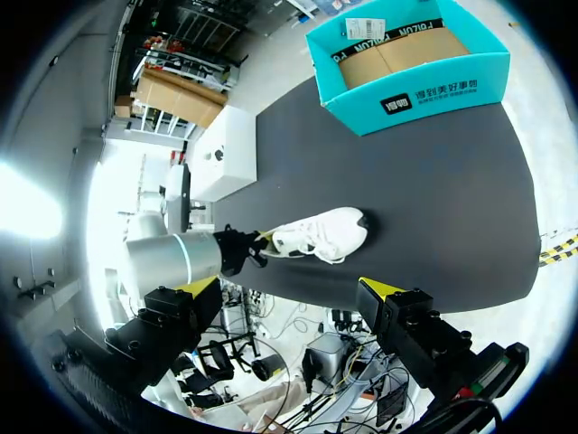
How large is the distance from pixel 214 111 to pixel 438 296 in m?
3.859

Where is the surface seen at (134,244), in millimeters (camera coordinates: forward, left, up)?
(232, 255, -51)

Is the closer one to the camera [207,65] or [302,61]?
[302,61]

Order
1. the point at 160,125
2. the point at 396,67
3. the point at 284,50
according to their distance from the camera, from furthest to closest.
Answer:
the point at 160,125 > the point at 284,50 > the point at 396,67

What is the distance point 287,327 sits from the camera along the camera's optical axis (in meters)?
1.569

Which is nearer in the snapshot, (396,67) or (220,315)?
(396,67)

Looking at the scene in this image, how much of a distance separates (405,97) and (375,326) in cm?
35.5

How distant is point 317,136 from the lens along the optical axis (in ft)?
1.659

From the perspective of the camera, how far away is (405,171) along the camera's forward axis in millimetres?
338

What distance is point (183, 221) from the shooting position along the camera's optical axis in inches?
61.26

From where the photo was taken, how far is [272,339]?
67.54 inches

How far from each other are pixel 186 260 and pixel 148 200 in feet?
13.483

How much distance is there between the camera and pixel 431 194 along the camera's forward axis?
0.981ft

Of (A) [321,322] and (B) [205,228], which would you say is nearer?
(A) [321,322]

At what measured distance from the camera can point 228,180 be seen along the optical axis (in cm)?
64.7

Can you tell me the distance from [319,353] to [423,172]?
1120 millimetres

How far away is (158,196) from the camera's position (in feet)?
10.996

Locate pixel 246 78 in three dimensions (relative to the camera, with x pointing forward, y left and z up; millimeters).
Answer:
(2551, 736, 2245)

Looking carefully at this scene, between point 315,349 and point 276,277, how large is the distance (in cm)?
75.3

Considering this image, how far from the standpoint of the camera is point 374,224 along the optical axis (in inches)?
15.17

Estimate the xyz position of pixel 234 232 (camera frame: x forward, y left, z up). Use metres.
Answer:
(0.411, 0.124, -0.044)

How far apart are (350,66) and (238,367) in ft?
11.293

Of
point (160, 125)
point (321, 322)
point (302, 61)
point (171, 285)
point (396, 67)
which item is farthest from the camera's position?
point (160, 125)
